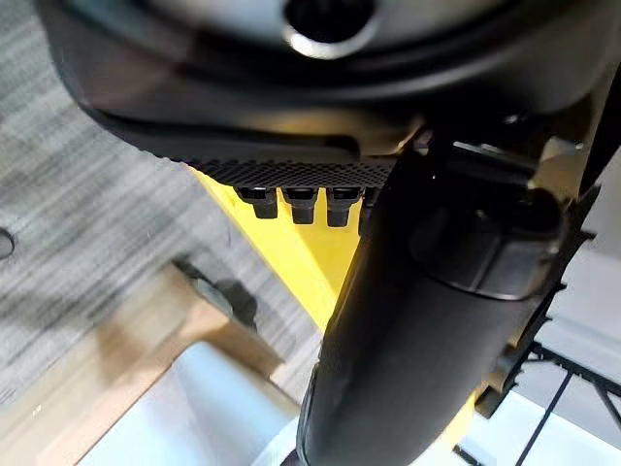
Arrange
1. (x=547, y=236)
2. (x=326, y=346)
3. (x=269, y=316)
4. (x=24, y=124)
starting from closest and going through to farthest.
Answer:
(x=547, y=236)
(x=326, y=346)
(x=24, y=124)
(x=269, y=316)

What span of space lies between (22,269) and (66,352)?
0.658 ft

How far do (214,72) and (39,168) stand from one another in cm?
67.8

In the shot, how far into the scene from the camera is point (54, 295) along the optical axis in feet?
1.878

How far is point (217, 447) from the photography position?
17.58 inches

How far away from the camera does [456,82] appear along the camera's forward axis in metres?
0.045

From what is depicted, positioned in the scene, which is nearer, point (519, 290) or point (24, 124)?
point (519, 290)

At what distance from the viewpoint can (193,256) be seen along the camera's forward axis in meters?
0.734

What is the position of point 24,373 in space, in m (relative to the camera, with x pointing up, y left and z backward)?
(-0.255, 0.599, -0.573)

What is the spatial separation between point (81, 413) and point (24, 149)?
480mm

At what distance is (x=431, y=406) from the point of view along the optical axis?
7.4 cm

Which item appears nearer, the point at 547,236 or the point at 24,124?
the point at 547,236

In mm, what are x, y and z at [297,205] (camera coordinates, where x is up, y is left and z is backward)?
(22, 15, -160)

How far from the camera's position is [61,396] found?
21.69 inches

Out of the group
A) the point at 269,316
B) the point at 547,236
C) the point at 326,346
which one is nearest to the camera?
the point at 547,236

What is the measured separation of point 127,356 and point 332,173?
0.651 metres

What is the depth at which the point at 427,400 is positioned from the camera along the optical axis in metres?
0.073

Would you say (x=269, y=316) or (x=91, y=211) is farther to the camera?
(x=269, y=316)

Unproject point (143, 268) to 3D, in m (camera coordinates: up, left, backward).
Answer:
(-0.053, 0.410, -0.662)

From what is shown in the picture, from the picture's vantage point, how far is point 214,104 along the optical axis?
55mm

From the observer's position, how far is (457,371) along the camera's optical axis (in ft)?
0.221

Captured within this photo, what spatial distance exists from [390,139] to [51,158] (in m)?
0.692

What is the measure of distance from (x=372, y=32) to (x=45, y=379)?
85.7cm
